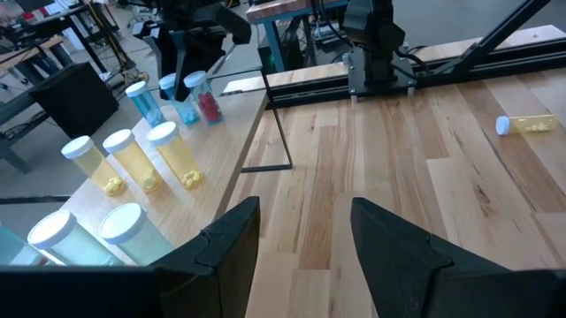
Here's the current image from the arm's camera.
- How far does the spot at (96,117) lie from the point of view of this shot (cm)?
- about 296.0 centimetres
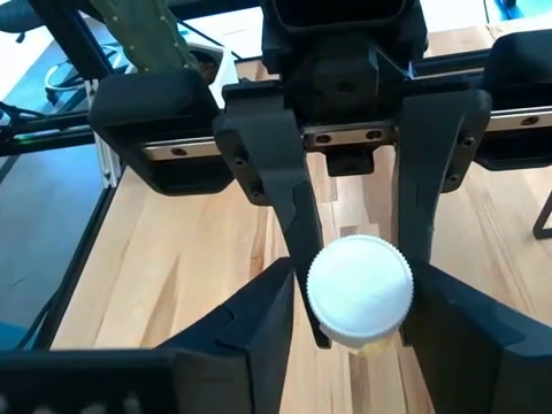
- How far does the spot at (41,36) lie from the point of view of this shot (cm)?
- about 299.7 centimetres
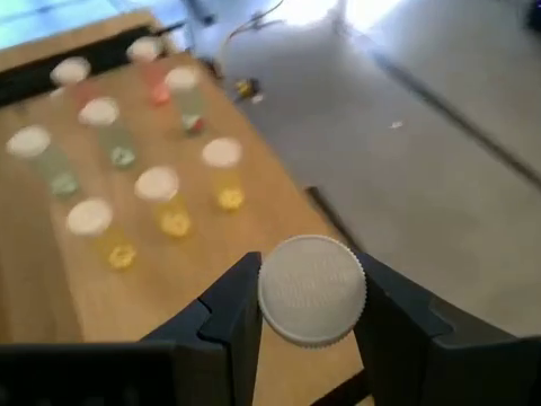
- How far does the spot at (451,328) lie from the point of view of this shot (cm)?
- about 6.1 centimetres
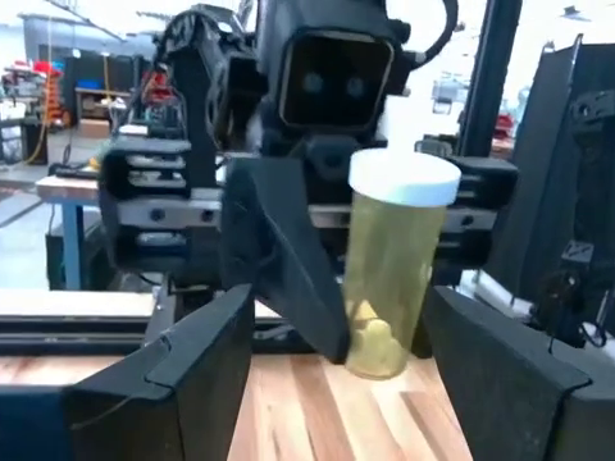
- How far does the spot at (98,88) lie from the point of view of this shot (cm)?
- about 473.8 centimetres
